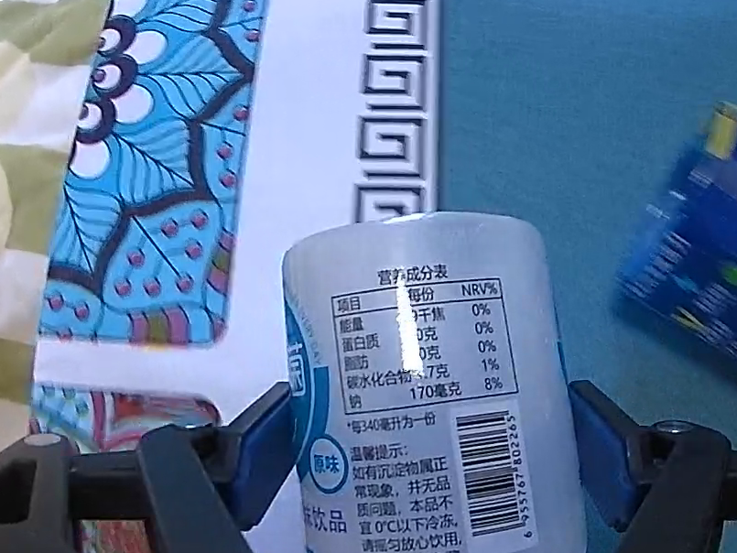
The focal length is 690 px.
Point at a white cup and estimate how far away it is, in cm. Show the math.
Pixel: (427, 385)
Endpoints: (293, 413), (568, 394)
Apparent size = √((568 − 293)² + (413 − 394)²) = 276 px
True size ≈ 5.0 cm
Distance = focal length × true size ÷ apparent size = 690 × 5.0 ÷ 276 = 12.5 cm
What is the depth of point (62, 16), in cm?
45.3
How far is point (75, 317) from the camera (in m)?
0.202
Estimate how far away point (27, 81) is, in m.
0.435
